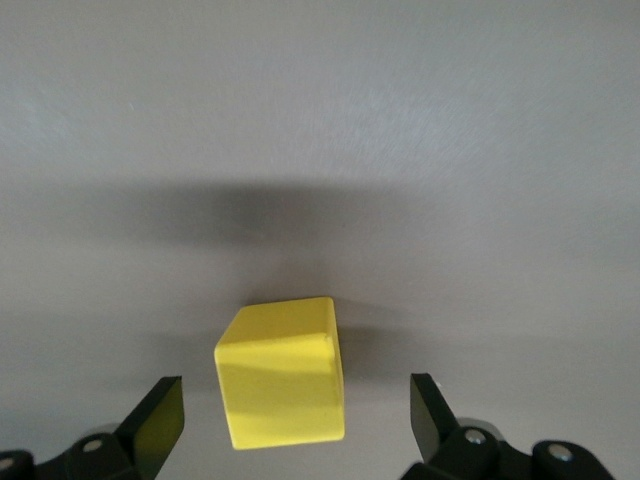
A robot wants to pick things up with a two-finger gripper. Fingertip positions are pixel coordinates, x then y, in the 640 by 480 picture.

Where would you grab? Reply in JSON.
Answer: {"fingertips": [[209, 372], [373, 370]]}

